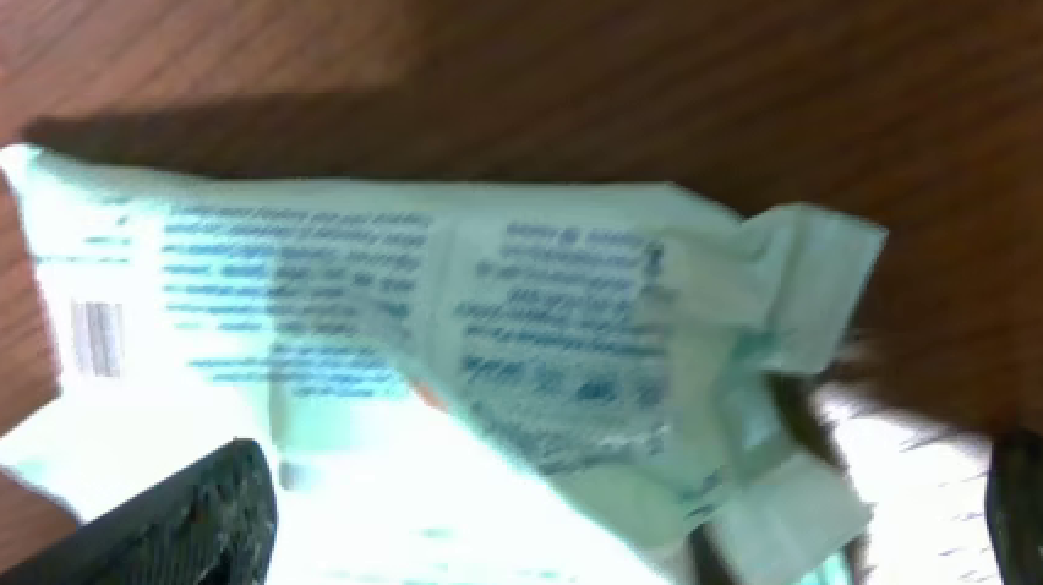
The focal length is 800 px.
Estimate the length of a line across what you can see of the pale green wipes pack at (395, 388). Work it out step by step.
True size ≈ 9.6 cm
Edge pixels: (61, 368), (775, 412)
Apparent size = √((775 − 61)² + (412 − 368)²) = 715 px
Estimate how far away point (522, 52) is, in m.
0.099
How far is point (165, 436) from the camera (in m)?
0.106
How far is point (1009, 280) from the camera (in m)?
0.090
